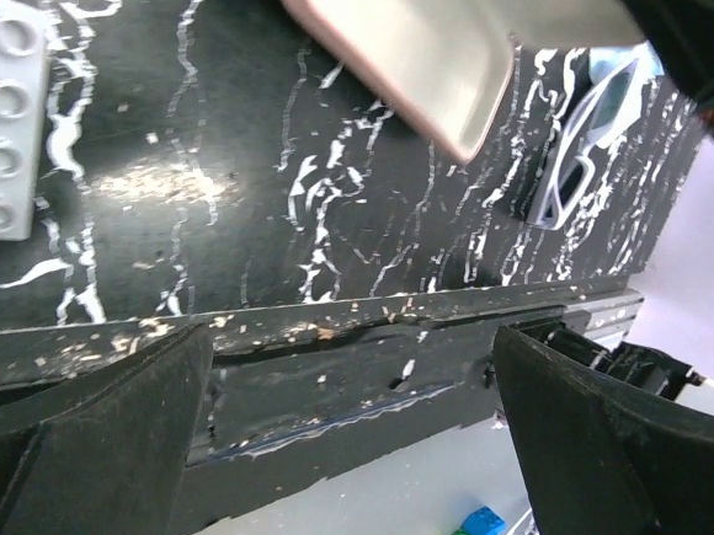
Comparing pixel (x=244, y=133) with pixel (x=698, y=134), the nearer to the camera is pixel (x=244, y=133).
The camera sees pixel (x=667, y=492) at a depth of 6.7 centimetres.
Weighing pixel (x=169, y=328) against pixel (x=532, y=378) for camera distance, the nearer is pixel (x=532, y=378).
